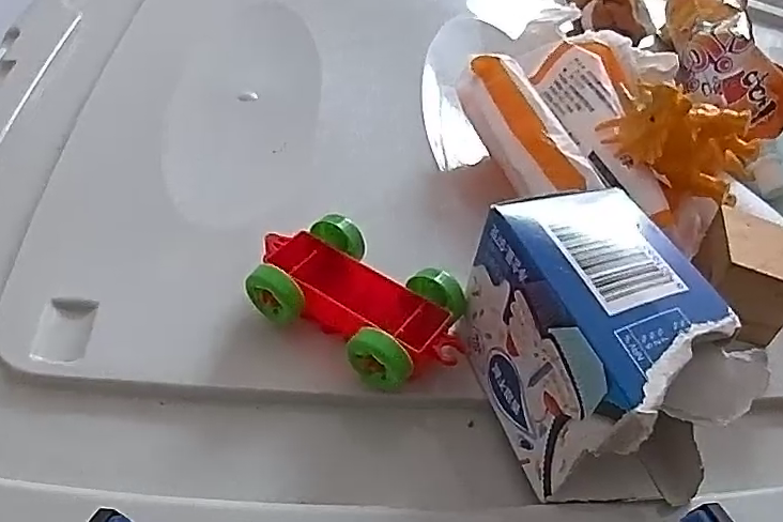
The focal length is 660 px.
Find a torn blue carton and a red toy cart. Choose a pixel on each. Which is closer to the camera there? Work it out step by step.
Torn blue carton: pixel (584, 332), depth ≈ 15.4 cm
Red toy cart: pixel (354, 310), depth ≈ 20.0 cm
Compare the depths: 15.4 < 20.0
Answer: torn blue carton
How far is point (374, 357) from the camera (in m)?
0.18
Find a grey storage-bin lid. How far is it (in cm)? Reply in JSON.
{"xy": [108, 476], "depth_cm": 17.3}
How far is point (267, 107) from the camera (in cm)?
28.2
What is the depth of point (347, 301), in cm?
20.2
